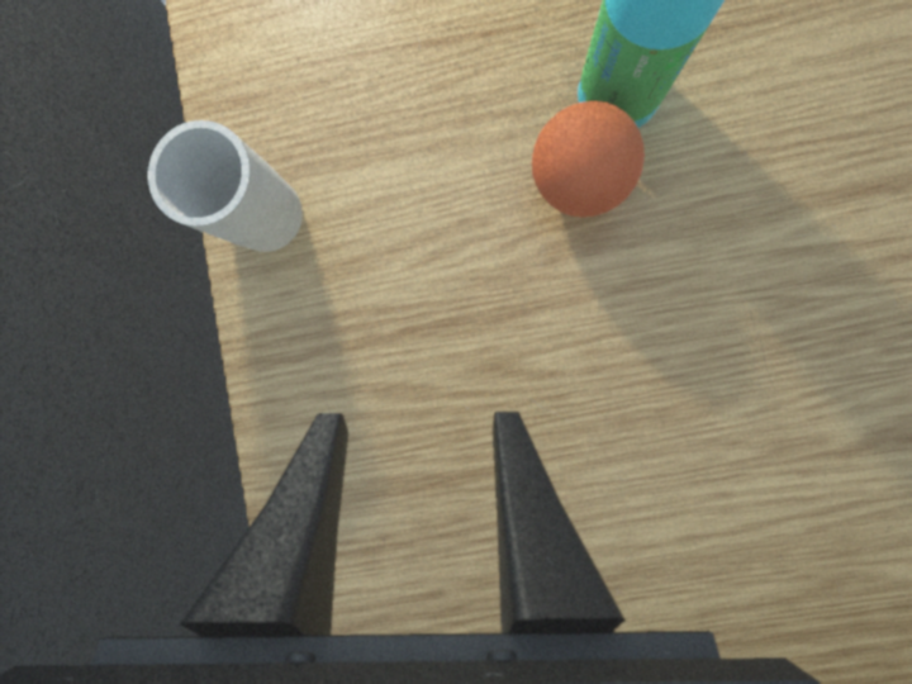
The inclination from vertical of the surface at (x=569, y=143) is 65 degrees.
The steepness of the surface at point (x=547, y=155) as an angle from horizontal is 52 degrees.
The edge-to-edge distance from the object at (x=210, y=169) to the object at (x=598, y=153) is 6 inches.
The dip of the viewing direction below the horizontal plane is 85 degrees.
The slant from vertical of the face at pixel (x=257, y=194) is 1 degree.
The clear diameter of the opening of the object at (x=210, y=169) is 2 inches.
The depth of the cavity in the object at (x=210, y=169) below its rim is 3 inches.
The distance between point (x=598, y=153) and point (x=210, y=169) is 9 inches.
